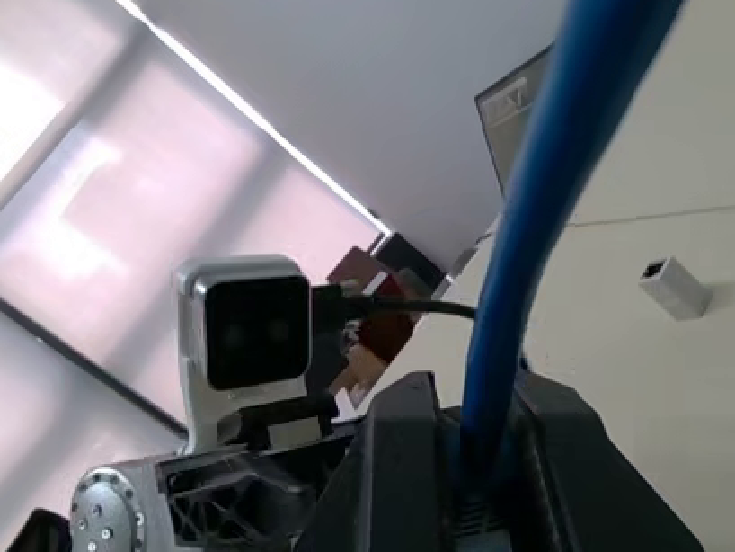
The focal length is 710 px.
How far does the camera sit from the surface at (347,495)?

0.068 m

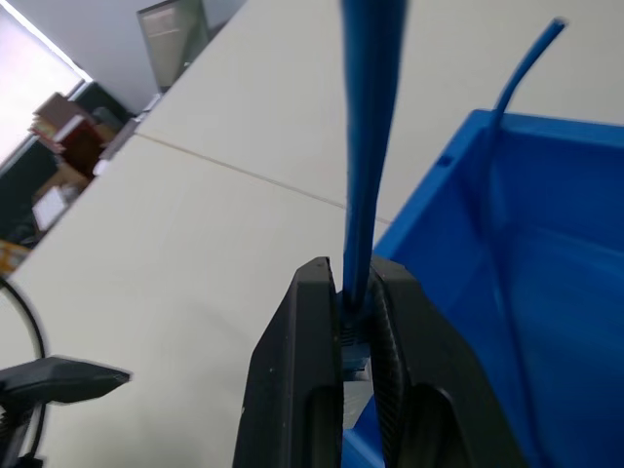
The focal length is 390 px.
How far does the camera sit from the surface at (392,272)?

0.081 m

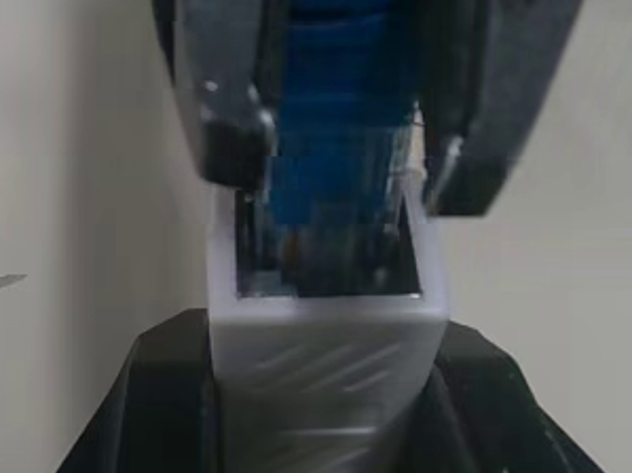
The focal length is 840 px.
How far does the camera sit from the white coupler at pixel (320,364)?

0.074 m

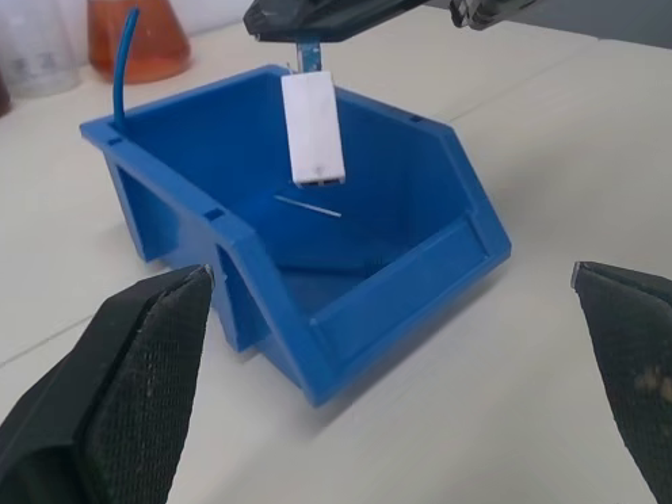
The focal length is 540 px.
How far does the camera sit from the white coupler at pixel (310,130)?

0.173 m

